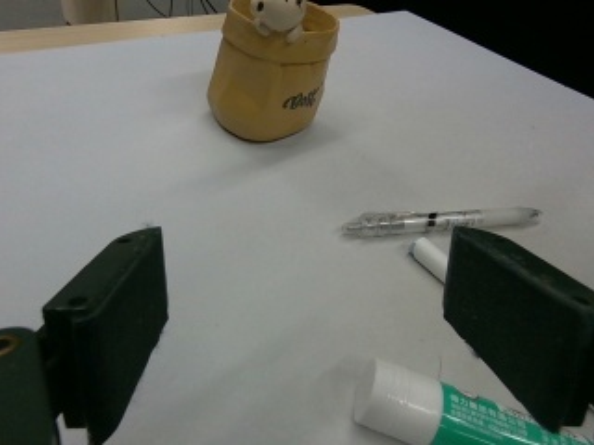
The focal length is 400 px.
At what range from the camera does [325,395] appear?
0.167 metres

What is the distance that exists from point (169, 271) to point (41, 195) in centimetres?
8.8

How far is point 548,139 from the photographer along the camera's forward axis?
0.387m

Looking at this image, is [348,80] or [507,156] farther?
[348,80]

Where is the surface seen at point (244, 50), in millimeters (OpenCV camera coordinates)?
(-33, -107, 248)

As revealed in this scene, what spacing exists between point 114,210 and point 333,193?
0.134 m

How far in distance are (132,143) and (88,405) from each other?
0.225m

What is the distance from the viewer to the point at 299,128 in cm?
29.8

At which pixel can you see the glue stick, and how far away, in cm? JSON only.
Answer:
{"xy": [455, 412], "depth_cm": 14.9}

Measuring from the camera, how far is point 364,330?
194mm

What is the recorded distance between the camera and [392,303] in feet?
0.689

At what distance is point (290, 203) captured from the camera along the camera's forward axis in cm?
25.0

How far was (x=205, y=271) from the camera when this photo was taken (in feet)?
0.652

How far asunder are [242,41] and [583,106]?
419 mm

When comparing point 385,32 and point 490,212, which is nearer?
point 490,212

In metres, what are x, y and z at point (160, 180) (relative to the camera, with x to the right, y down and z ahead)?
(-0.083, -0.025, 0.240)

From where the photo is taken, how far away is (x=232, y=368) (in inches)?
6.55

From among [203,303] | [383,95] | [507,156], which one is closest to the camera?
[203,303]
